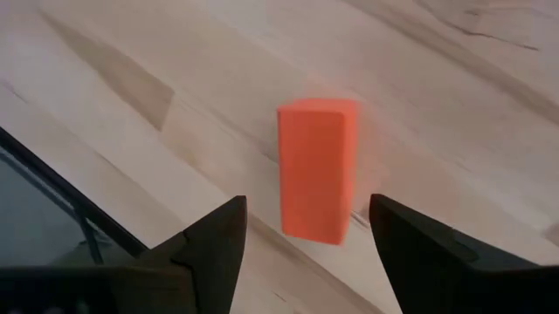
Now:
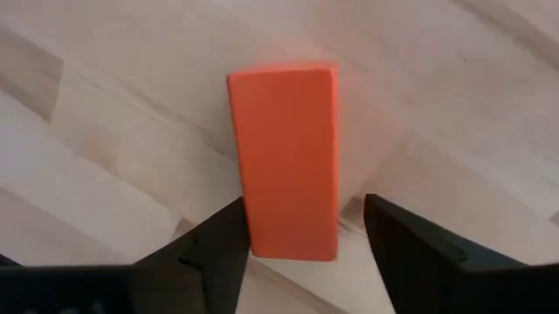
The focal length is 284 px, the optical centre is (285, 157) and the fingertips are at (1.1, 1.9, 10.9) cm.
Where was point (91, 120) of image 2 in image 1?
[187, 132]
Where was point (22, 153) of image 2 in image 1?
[139, 152]
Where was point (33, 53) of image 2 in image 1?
[156, 85]
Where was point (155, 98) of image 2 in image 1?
[230, 119]
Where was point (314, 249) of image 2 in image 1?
[326, 235]
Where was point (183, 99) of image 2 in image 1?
[248, 120]
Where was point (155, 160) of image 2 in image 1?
[225, 162]
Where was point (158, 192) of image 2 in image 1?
[224, 184]
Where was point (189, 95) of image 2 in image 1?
[253, 117]
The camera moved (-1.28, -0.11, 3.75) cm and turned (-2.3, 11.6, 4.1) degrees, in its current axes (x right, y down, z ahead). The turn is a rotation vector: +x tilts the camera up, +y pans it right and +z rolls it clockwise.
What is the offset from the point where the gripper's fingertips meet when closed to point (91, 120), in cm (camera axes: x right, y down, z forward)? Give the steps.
Same point in image 1: (187, 132)
Lens distortion: small
Corrected for the turn = (187, 132) rotated by (2.3, -11.6, -4.1) degrees = (114, 127)
Disparity in x = 114 - 91 = 23 px
Pixels from centre = 114 - 285 = -171 px
Depth = (focal length * move right - pixels from centre * move ahead) / disparity = (284 * (-1.28) - (-171) * 3.75) / 23 = (-363.52 - (-641.25)) / 23 = 277.73 / 23 = 12.1 cm
Right of the camera = (x - centre x) * depth / focal length = (91 - 285) * 12.1 / 284 = -8.3 cm
Down from the camera = (y - centre y) * depth / focal length = (120 - 157) * 12.1 / 284 = -1.6 cm
From the fingertips = (right, down, depth) - fingertips = (-8.3, -1.6, 12.1) - (1.1, 1.9, 10.9) = (-9.4, -3.5, 1.2) cm
Between the fingers? no
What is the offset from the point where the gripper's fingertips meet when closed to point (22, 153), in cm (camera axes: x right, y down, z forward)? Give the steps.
Same point in image 1: (139, 152)
Lens distortion: small, but the point shifts too little to triangulate reliably
Depth by eye ~ 13.5 cm
Right of the camera ~ -12.7 cm
Down from the camera ~ -0.2 cm
From the fingertips = (right, down, depth) - fingertips = (-12.7, -0.2, 13.5) - (1.1, 1.9, 10.9) = (-13.8, -2.1, 2.6) cm
Between the fingers? no
